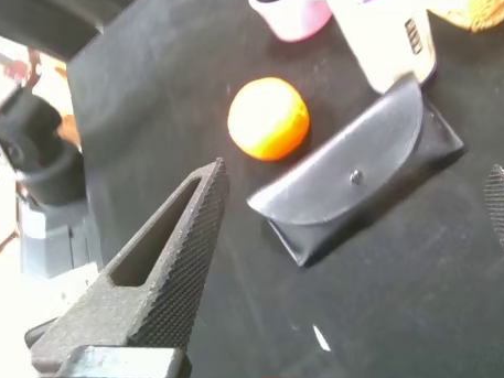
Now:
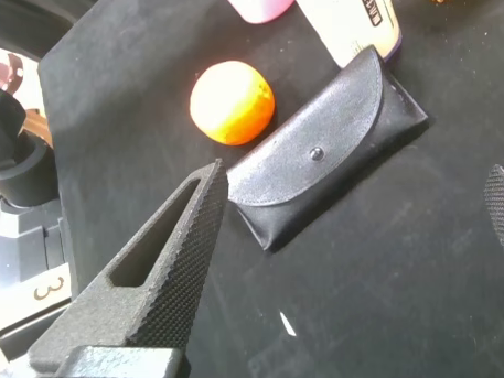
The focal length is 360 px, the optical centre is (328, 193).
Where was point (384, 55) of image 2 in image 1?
[420, 81]
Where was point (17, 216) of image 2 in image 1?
[44, 218]
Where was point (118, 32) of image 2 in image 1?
[149, 40]
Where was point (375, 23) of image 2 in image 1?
[416, 52]
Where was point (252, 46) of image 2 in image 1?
[285, 64]
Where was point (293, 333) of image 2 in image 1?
[328, 348]
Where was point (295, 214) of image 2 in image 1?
[331, 233]
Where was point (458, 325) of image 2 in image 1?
[492, 349]
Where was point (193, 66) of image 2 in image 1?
[225, 79]
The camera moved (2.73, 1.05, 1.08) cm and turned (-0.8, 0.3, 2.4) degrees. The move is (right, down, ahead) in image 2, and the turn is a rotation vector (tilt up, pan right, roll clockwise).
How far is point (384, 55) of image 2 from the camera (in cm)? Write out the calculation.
In image 1: (420, 81)
Lens distortion: small
Corrected for the turn = (420, 81) rotated by (0.8, -0.3, -2.4) degrees = (414, 72)
Disparity in x = 414 − 384 = 30 px
Pixels from centre = 414 − 328 = 86 px
Depth = (focal length × move right − pixels from centre × move ahead) ÷ disparity = (360 × 2.73 − 86 × 1.08) ÷ 30 = (982.8 − 92.88) ÷ 30 = 889.92 ÷ 30 = 29.7 cm
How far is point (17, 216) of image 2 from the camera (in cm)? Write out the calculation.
In image 1: (44, 218)
Lens distortion: too large to triangulate
Depth ≈ 50.3 cm
